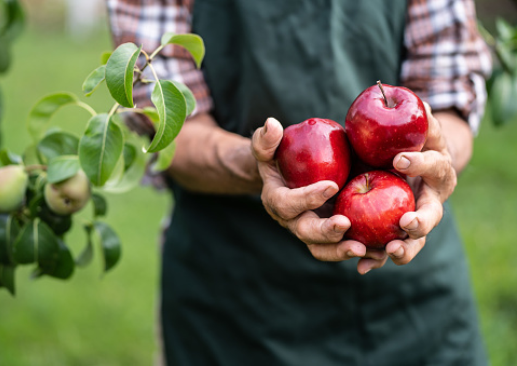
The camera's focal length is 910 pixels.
- The red apple @ <386, 124> closer than point <445, 42>? (Y/N)
- Y.
- Is the unripe green pear @ <68, 194> in front of point <183, 214>, as seen from the camera? (Y/N)
- Y.
- Work out how far point <292, 97> is from the camera's viewpoint. Answer in m. Roughly is fine.
- Approximately 1.02 metres.
- Guess how far point <393, 29> is from the lens. Answer in m. Roughly is fine.
- Approximately 1.05 metres.
- Calculate the distance from point <292, 97> to the red apple @ <386, 124>. Answer in m. Roughly is fine.
- Approximately 0.22 metres.
- Measure the straight-line distance from point <393, 29> to the unripe green pear @ <68, 194>. Answer in m. Roughly is fine.
- Approximately 0.43 metres.
